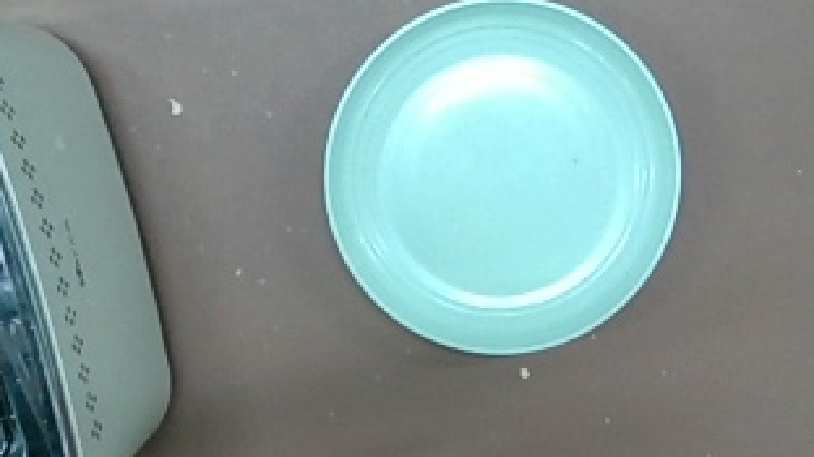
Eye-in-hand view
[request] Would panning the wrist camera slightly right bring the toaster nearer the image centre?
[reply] no
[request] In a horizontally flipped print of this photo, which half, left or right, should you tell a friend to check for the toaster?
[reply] right
